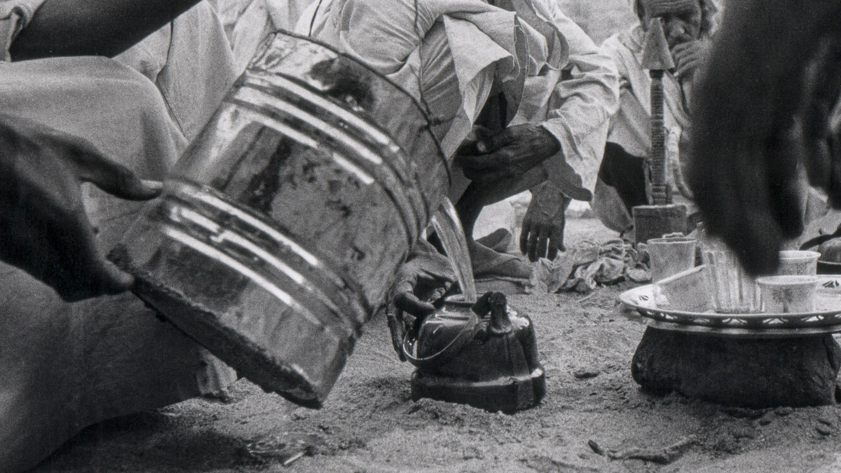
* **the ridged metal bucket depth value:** 105.2 centimetres
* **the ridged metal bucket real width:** 20.6 centimetres
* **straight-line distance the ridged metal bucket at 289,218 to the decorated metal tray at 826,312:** 54.3 centimetres
